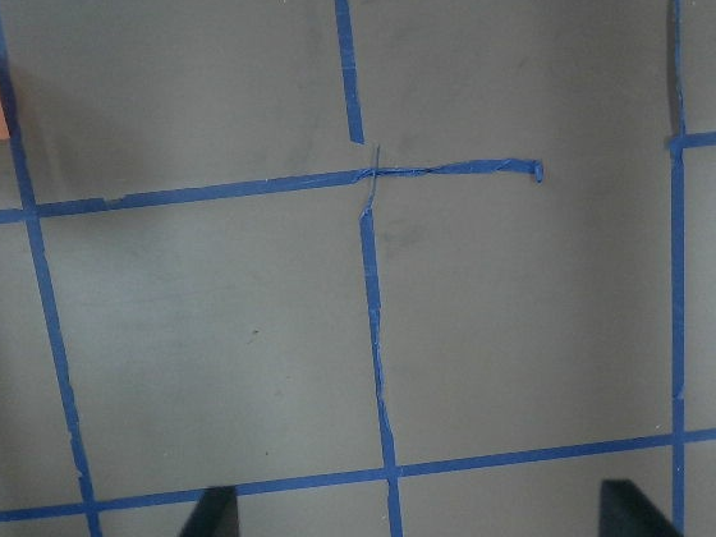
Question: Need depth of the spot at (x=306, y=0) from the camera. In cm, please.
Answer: 41.9

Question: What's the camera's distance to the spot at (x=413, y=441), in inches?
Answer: 18.6

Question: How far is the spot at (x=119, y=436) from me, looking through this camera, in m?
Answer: 0.467

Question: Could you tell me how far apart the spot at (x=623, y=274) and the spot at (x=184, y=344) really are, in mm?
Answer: 342

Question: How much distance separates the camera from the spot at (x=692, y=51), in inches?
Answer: 16.9

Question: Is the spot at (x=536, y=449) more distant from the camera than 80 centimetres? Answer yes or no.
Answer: No

